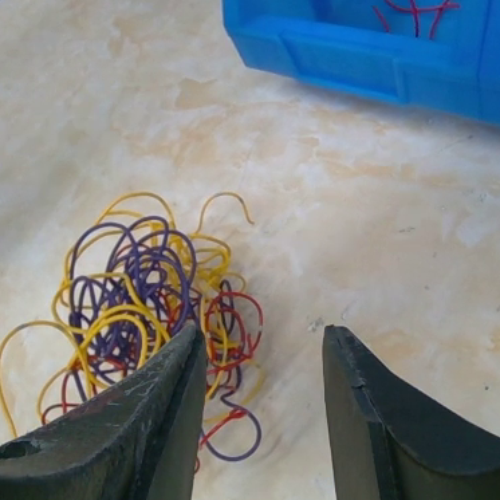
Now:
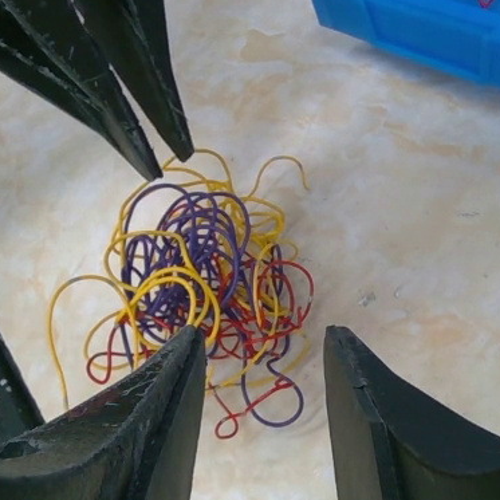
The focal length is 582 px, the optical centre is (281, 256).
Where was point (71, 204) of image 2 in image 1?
[21, 266]
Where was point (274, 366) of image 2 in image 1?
[230, 400]
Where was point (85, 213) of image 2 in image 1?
[34, 274]
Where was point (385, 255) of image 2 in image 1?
[329, 279]
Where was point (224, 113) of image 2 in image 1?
[164, 160]
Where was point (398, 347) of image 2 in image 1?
hidden
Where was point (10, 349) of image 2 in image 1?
out of view
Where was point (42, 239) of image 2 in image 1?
out of view
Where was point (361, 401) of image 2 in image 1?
on the gripper
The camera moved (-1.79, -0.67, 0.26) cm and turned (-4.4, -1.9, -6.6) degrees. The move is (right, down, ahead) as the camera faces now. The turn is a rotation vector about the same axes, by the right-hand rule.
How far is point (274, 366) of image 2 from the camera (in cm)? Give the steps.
Same point in image 1: (230, 400)
Lens distortion: small
Corrected for the turn = (230, 400) rotated by (4.4, 1.9, 6.6) degrees = (237, 348)
Parallax in x = 237 - 274 = -37 px
Pixels from centre = 237 - 281 = -44 px
Depth = (focal length * move right - pixels from centre * move ahead) / parallax = (582 * (-1.79) - (-44) * 0.26) / (-37) = (-1041.78 - (-11.44)) / (-37) = -1030.34 / (-37) = 27.8 cm
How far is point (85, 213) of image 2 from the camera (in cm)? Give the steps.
Same point in image 1: (34, 274)
Lens distortion: small
Corrected for the turn = (34, 274) rotated by (4.4, 1.9, 6.6) degrees = (58, 202)
Parallax in x = 58 - 85 = -27 px
Pixels from centre = 58 - 281 = -223 px
Depth = (focal length * move right - pixels from centre * move ahead) / parallax = (582 * (-1.79) - (-223) * 0.26) / (-27) = (-1041.78 - (-57.98)) / (-27) = -983.8 / (-27) = 36.4 cm
